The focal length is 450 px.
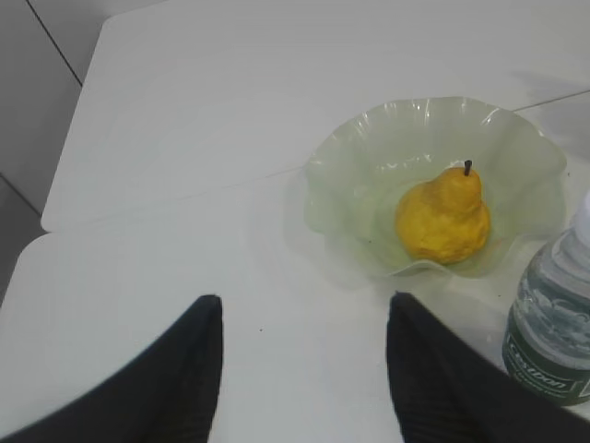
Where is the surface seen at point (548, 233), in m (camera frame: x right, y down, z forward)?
(0.191, 0.020, 0.344)

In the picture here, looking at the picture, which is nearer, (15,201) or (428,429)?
(428,429)

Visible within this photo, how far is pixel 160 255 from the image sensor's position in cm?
46.4

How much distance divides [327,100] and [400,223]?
0.268 m

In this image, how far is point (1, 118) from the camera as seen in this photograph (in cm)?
102.7

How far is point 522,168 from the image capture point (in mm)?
405

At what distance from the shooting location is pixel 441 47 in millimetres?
615

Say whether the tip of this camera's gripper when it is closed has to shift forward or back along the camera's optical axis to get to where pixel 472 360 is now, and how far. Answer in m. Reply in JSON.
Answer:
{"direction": "back", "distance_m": 0.034}

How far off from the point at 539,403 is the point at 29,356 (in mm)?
456

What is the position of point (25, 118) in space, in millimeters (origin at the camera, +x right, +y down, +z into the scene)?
(-614, -200, 1040)

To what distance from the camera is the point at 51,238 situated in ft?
1.694

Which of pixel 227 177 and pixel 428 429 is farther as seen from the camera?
pixel 227 177

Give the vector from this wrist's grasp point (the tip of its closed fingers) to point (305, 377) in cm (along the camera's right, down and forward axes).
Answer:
(0.5, 9.8, 22.7)

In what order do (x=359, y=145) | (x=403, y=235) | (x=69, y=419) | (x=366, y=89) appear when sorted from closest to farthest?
1. (x=69, y=419)
2. (x=403, y=235)
3. (x=359, y=145)
4. (x=366, y=89)

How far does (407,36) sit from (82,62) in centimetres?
71.1

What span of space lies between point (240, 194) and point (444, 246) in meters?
0.236

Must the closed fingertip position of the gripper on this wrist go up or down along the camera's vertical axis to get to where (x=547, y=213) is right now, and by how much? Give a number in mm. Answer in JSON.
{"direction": "up", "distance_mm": 27}

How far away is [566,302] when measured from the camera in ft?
0.722

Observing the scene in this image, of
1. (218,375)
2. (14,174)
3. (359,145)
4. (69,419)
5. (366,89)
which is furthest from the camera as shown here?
(14,174)

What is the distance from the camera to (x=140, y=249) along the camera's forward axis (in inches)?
18.74

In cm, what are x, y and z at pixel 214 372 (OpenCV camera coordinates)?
(-1.9, 3.9, 10.9)

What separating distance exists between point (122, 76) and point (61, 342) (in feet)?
1.568

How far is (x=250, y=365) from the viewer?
36.4 cm

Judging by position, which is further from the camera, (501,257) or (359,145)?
(359,145)

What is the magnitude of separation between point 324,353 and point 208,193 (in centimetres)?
23.7

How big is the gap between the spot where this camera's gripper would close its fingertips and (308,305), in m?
0.273

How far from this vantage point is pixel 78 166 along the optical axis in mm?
602
